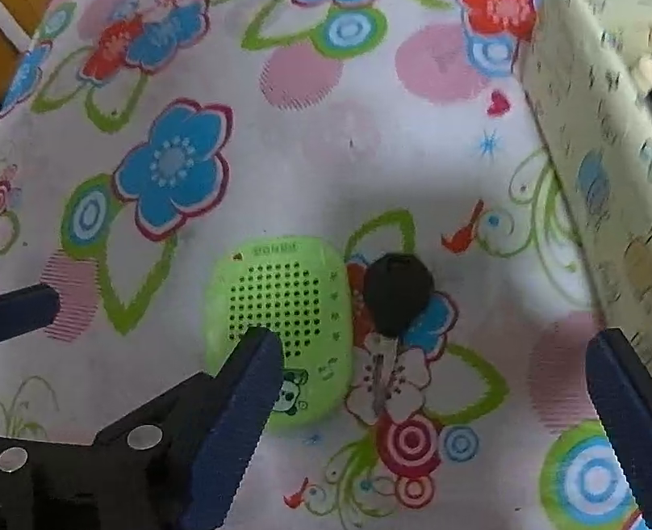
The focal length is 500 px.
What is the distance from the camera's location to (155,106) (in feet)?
1.033

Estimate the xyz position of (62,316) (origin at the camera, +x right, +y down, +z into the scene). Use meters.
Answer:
(-0.165, 0.035, 0.277)

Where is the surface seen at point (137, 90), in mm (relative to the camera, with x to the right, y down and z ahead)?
(-141, -119, 326)

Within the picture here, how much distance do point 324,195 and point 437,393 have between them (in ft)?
0.378

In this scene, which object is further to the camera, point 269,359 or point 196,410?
point 269,359

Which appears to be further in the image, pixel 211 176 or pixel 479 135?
pixel 211 176

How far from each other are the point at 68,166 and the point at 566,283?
325 millimetres

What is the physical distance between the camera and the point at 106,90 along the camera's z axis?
1.101 ft

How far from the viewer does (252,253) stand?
249mm

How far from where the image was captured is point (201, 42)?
0.327 metres

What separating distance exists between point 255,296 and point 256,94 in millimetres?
131

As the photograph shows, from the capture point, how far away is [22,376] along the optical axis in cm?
27.1

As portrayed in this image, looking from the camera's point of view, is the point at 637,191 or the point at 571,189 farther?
the point at 571,189

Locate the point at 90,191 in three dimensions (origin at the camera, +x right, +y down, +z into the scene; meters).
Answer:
(-0.159, -0.043, 0.303)

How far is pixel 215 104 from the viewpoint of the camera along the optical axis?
0.300 metres

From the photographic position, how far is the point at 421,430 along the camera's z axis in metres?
0.209

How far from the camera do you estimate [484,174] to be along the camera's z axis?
240mm

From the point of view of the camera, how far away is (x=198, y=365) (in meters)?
0.244

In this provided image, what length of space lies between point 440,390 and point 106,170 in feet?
0.809

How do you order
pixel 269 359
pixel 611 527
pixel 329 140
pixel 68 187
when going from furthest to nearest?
1. pixel 68 187
2. pixel 329 140
3. pixel 611 527
4. pixel 269 359

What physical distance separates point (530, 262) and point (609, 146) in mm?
83

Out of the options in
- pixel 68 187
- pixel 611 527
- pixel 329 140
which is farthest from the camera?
pixel 68 187

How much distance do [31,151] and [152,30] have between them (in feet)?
0.444
